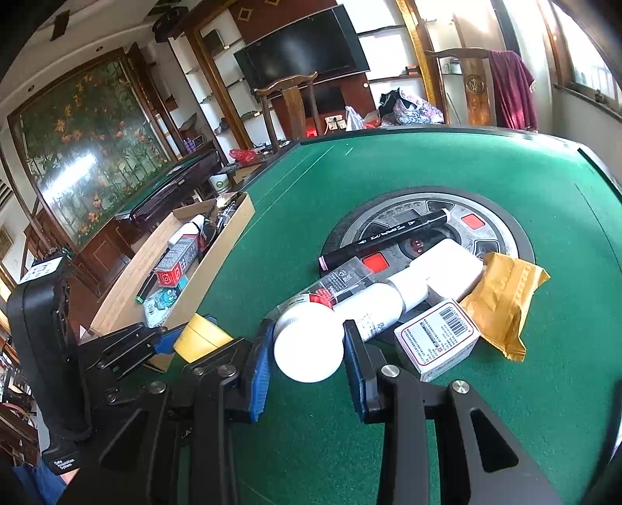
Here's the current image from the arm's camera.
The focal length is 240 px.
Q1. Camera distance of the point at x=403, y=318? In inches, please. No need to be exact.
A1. 7 inches

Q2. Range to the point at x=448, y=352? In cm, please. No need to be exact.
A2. 11 centimetres

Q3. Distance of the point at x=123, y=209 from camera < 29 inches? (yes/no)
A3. no

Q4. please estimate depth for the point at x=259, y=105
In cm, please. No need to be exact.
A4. 227 centimetres

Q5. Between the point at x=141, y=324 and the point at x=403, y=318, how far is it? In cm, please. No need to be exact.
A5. 22 centimetres

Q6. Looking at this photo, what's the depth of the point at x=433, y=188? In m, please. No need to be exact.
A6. 0.29 metres

